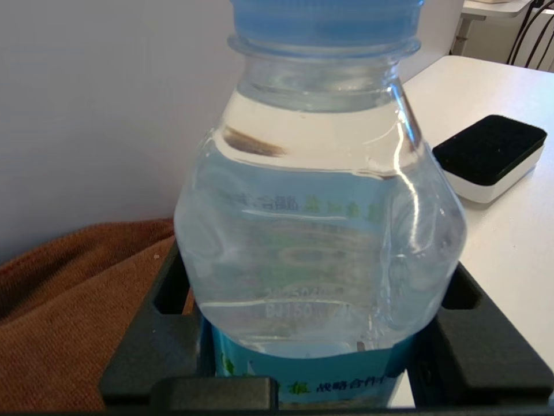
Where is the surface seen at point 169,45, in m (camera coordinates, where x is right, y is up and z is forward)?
(-0.061, 0.091, 0.210)

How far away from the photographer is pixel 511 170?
318 millimetres

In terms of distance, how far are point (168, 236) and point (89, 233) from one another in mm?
48

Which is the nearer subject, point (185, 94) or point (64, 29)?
point (64, 29)

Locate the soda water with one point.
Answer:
(318, 231)

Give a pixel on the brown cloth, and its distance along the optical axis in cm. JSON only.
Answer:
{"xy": [62, 312], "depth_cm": 16.4}

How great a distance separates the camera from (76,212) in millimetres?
204

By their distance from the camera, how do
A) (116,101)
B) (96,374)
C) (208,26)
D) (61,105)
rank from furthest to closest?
(208,26) → (116,101) → (61,105) → (96,374)

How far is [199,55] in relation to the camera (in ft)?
0.754

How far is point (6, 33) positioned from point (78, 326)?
0.124 m

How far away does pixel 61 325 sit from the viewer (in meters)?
0.159

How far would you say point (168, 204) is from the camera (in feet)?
0.844

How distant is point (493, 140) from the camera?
0.344 metres

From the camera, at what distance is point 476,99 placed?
493mm

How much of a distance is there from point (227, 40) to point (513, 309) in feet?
0.825

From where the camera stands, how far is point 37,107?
16.8cm

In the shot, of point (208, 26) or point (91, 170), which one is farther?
point (208, 26)

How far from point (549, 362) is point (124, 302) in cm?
22.9

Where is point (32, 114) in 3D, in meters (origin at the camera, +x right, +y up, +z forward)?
(-0.111, 0.042, 0.167)
